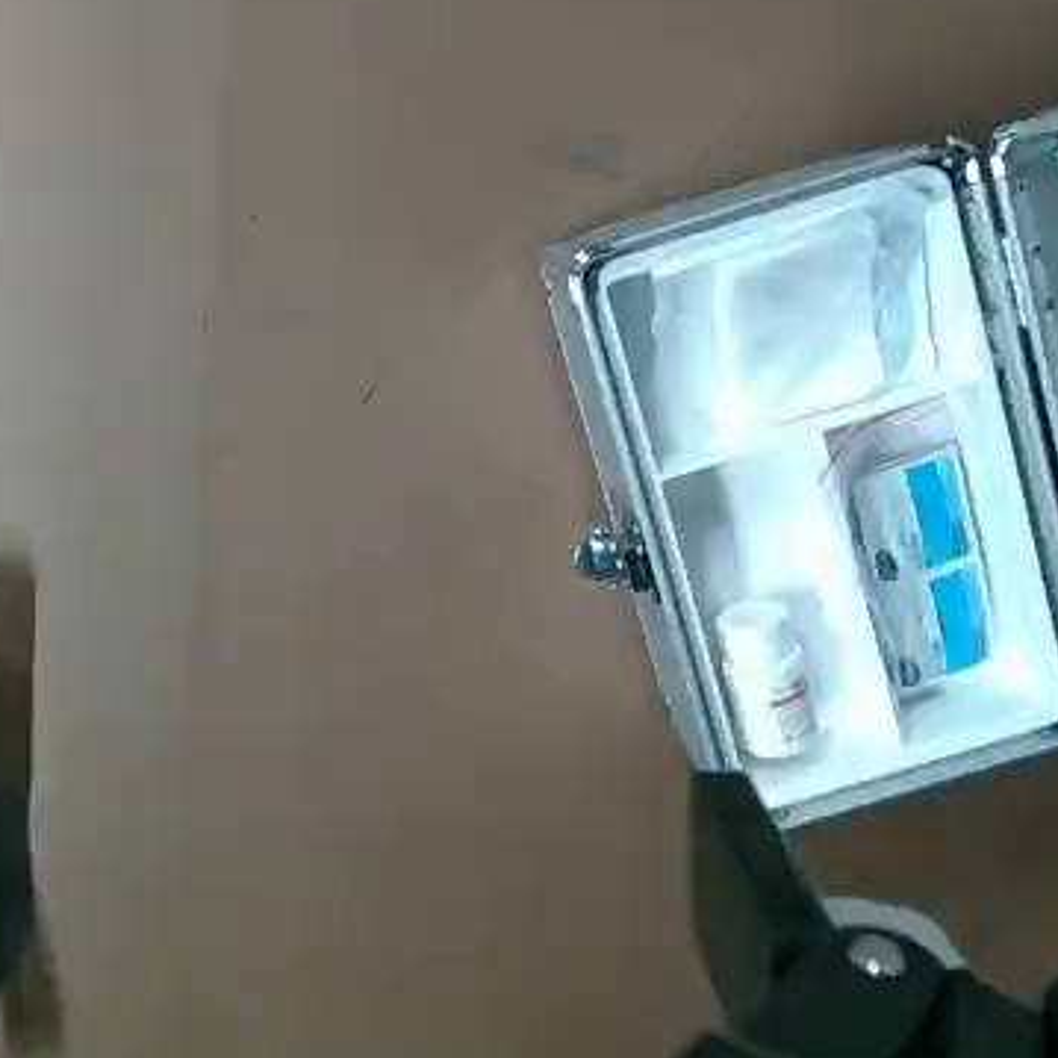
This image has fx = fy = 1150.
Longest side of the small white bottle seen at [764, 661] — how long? 63 millimeters
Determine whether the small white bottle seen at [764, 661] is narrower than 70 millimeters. yes
